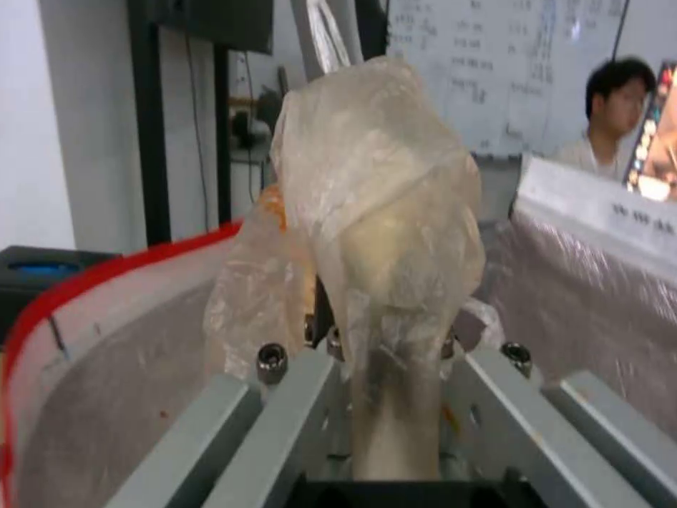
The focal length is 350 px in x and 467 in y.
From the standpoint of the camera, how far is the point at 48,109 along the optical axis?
1.930 ft

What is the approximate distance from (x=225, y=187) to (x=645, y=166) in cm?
137.8

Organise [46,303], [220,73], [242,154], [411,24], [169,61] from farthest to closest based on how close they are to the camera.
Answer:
[411,24] → [242,154] → [220,73] → [169,61] → [46,303]

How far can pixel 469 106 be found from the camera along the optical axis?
8.659ft

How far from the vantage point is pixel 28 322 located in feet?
0.514

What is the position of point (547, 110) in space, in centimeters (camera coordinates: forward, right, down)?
(265.5, 160.3, -82.7)

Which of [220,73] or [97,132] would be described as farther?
[220,73]

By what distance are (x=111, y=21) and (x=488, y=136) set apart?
2.607 m

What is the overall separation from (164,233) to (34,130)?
267mm

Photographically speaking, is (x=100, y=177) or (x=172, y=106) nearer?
(x=100, y=177)

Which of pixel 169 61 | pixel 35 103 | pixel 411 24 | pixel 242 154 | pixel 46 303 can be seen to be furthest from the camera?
pixel 411 24

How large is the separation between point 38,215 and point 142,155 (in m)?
0.200

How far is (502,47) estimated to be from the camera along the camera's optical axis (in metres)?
2.511

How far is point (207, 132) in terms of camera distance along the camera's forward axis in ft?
3.870

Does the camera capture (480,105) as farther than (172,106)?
Yes

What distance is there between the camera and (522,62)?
2546 millimetres

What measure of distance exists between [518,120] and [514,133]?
7.6cm

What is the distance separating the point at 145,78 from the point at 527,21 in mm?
2667

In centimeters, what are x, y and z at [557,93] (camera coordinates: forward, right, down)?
(261.4, 166.1, -91.3)

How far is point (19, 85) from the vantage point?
0.577 m

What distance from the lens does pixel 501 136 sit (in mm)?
2707

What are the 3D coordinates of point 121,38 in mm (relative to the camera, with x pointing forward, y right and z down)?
(735, -465, -347)

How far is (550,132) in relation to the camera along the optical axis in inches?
106.56
